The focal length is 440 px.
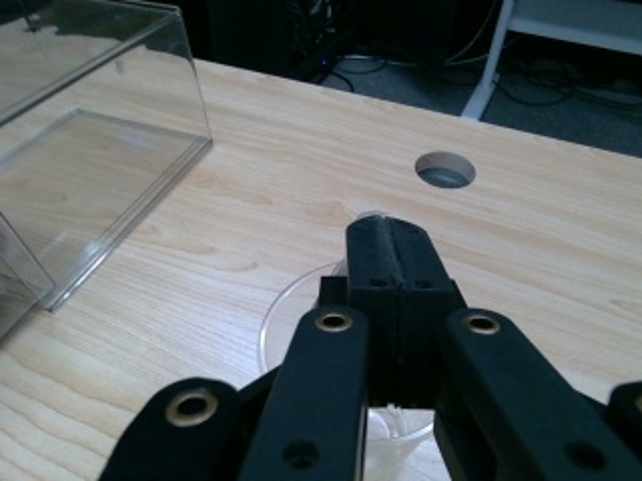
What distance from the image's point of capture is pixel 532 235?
304mm

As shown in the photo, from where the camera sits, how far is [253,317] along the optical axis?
0.264 metres

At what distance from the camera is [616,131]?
152.1 centimetres

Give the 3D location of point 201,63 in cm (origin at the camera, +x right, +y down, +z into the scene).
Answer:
(-13.2, -19.8, 49.1)

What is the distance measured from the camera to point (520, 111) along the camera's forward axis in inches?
63.66

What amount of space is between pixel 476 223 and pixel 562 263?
2.50 inches

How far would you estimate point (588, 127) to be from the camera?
5.060 feet

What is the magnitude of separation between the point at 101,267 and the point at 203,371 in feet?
0.360

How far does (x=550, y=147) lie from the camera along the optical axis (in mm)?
375

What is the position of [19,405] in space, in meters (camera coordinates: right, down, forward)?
(-0.154, 0.085, 0.232)

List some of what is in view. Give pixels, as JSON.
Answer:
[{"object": "clear plastic cup", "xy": [297, 309]}]

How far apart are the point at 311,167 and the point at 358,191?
4.8 centimetres

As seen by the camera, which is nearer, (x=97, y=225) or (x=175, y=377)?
(x=175, y=377)

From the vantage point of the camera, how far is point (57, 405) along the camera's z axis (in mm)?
231

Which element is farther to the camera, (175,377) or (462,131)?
(462,131)

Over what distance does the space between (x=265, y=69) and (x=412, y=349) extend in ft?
5.218

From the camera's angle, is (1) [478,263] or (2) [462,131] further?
(2) [462,131]

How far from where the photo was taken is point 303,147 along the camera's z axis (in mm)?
380
